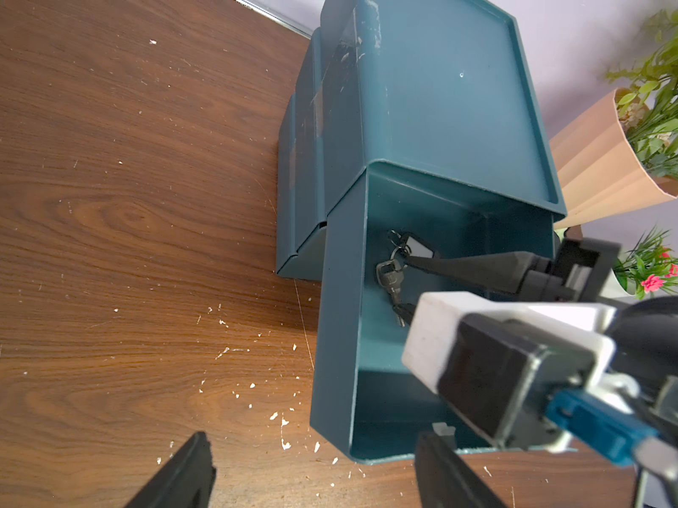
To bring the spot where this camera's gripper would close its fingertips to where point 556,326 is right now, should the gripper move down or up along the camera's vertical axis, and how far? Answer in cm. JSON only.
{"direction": "up", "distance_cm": 3.6}

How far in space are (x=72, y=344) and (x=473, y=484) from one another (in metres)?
0.34

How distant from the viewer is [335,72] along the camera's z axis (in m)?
0.24

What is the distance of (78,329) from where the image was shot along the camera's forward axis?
24.8 centimetres

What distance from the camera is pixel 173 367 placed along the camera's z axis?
274 mm

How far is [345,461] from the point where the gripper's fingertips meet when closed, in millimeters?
293

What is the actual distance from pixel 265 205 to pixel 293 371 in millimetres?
203

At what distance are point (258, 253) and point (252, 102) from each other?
0.722ft

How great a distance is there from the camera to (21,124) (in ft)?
0.91

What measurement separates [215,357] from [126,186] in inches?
8.16

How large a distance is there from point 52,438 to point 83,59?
38.8cm

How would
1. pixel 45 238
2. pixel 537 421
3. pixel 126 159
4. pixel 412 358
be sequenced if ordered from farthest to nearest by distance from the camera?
pixel 126 159 → pixel 45 238 → pixel 412 358 → pixel 537 421

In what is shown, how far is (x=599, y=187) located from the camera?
53.2cm

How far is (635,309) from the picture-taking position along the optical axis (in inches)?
5.13

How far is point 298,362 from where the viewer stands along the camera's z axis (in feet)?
1.10

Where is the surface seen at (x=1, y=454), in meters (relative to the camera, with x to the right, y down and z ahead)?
(-0.279, 0.154, 0.198)

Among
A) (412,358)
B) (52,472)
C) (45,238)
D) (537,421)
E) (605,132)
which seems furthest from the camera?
(605,132)

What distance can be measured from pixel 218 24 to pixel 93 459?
540mm

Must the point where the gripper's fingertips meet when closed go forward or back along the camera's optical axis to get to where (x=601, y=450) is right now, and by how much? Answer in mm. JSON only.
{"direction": "back", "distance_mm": 19}

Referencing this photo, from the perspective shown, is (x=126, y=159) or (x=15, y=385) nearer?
(x=15, y=385)

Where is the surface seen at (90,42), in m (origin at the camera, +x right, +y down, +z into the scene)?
(-0.304, -0.241, 0.339)

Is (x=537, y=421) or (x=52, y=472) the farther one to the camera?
(x=52, y=472)

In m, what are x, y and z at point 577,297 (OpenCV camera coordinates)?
(0.110, 0.020, 0.142)

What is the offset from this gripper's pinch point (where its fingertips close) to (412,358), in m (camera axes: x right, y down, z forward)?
(0.036, -0.020, 0.018)

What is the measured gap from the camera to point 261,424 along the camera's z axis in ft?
0.97

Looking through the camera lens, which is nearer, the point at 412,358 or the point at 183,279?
the point at 412,358

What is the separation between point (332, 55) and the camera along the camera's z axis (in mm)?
252
